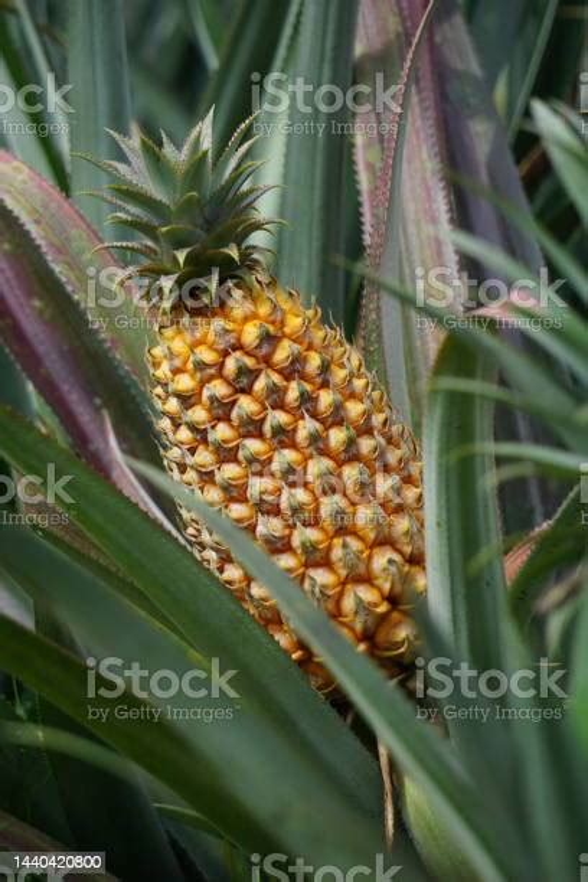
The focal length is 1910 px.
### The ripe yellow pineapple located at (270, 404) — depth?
Roughly 890 millimetres from the viewpoint.

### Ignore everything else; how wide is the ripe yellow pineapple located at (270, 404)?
Something like 102 millimetres.

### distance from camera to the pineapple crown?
The depth is 891 millimetres.

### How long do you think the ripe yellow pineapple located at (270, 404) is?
Approximately 277 millimetres.

